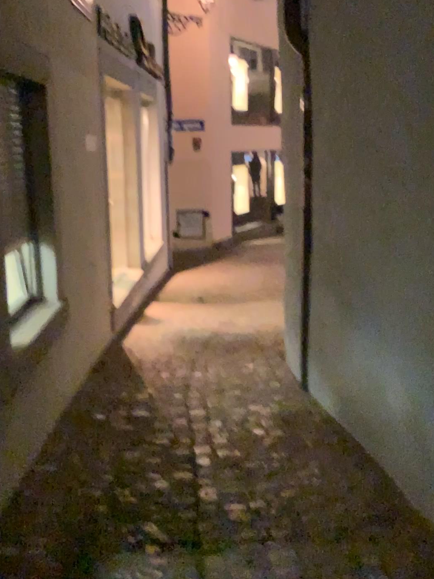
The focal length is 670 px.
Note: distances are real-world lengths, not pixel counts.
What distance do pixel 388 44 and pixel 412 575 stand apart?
6.36 feet

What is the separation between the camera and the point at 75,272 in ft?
12.8

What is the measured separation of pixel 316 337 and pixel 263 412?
21.5 inches

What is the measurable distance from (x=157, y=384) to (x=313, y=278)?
1.33 m

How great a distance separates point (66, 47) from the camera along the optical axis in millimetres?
3704

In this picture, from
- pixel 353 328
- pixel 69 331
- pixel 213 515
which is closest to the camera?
pixel 213 515

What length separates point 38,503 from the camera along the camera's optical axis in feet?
9.22

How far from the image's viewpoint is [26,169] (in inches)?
127

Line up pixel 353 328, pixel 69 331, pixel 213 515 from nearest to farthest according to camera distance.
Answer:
pixel 213 515
pixel 353 328
pixel 69 331

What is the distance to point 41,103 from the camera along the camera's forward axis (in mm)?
3398

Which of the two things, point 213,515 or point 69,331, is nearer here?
point 213,515

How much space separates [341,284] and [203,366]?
180 cm

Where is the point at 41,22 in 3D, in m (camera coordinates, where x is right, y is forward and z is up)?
(-0.86, 3.21, 1.31)

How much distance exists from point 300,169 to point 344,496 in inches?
80.9

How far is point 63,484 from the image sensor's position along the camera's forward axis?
300 centimetres

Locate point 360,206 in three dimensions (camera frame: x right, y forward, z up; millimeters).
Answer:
(678, 3129, 392)

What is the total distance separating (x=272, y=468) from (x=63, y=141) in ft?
6.80

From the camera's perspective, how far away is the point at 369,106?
2861mm

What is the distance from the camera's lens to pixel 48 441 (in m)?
3.39

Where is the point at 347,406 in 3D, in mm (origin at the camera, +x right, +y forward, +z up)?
(677, 3494, -604)

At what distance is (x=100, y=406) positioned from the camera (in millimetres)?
4024

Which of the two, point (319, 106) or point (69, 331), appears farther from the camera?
point (69, 331)
